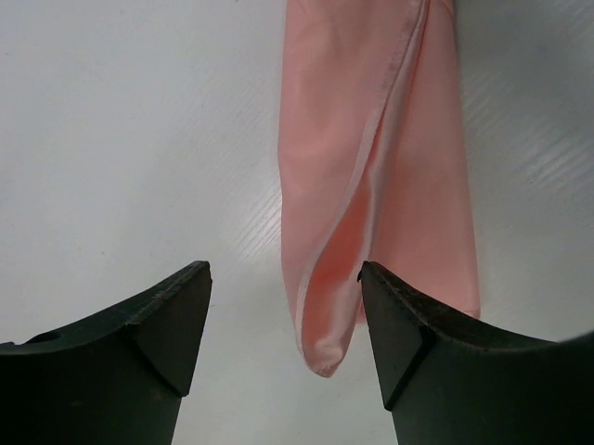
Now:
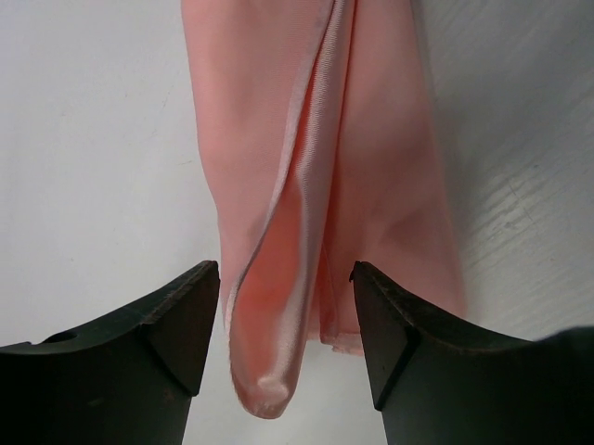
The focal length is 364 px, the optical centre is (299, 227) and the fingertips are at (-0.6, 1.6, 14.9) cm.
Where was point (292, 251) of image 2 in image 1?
[355, 235]
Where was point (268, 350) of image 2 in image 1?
[327, 318]
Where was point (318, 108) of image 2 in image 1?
[387, 129]
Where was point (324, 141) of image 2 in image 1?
[386, 152]
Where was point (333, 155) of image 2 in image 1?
[393, 164]
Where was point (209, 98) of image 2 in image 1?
[292, 113]
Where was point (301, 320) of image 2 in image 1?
[356, 292]
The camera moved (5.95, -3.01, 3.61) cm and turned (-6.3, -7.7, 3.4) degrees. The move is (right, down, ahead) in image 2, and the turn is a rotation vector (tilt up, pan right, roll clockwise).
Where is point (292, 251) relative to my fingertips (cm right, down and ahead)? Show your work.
Same point in image 1: (355, 235)
Lens distortion: small
With the camera's turn undone = (355, 235) rotated by (6.3, 7.7, -3.4) degrees = (406, 190)
Parallax in x = 406 - 292 = 114 px
Pixels from centre = 406 - 299 = 107 px
Depth = (focal length * move right - pixels from centre * move ahead) / parallax = (364 * 5.95 - 107 * 3.61) / 114 = (2165.8 - 386.27) / 114 = 1779.53 / 114 = 15.6 cm
Right of the camera = (x - centre x) * depth / focal length = (292 - 299) * 15.6 / 364 = -0.3 cm
Down from the camera = (y - centre y) * depth / focal length = (251 - 227) * 15.6 / 364 = 1.0 cm
From the fingertips = (right, down, depth) - fingertips = (-0.3, 1.0, 15.6) - (-0.6, 1.6, 14.9) = (0.3, -0.6, 0.7) cm
Is that point where the fingertips would close? maybe
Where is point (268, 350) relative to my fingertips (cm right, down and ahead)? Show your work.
Same point in image 1: (327, 318)
Lens distortion: small
With the camera's turn undone = (327, 318) rotated by (6.3, 7.7, -3.4) degrees = (380, 275)
Parallax in x = 380 - 268 = 112 px
Pixels from centre = 380 - 299 = 81 px
Depth = (focal length * move right - pixels from centre * move ahead) / parallax = (364 * 5.95 - 81 * 3.61) / 112 = (2165.8 - 292.41) / 112 = 1873.39 / 112 = 16.7 cm
Right of the camera = (x - centre x) * depth / focal length = (268 - 299) * 16.7 / 364 = -1.4 cm
Down from the camera = (y - centre y) * depth / focal length = (350 - 227) * 16.7 / 364 = 5.6 cm
From the fingertips = (right, down, depth) - fingertips = (-1.4, 5.6, 16.7) - (-0.6, 1.6, 14.9) = (-0.8, 4.0, 1.8) cm
Is that point where the fingertips would close? no
